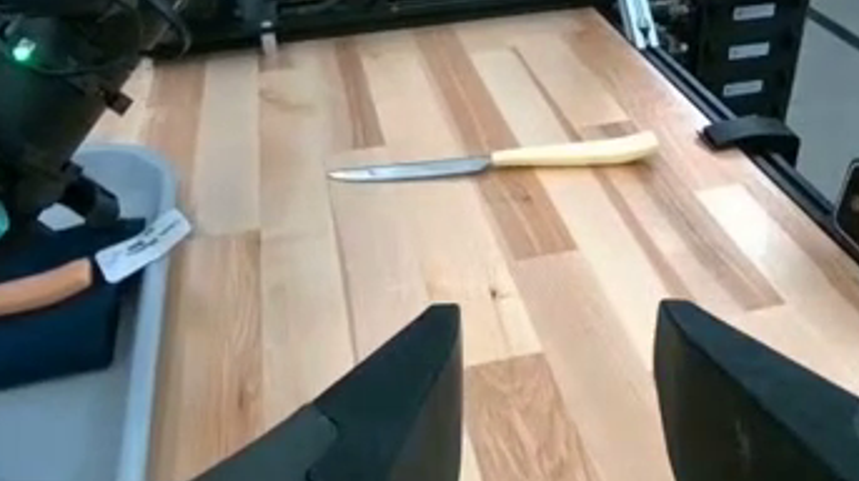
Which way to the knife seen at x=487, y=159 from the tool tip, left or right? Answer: Left
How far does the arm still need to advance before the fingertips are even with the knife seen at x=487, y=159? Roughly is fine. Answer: 0.42 m
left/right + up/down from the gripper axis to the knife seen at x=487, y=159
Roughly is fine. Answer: Left 0.01 m and down 0.10 m
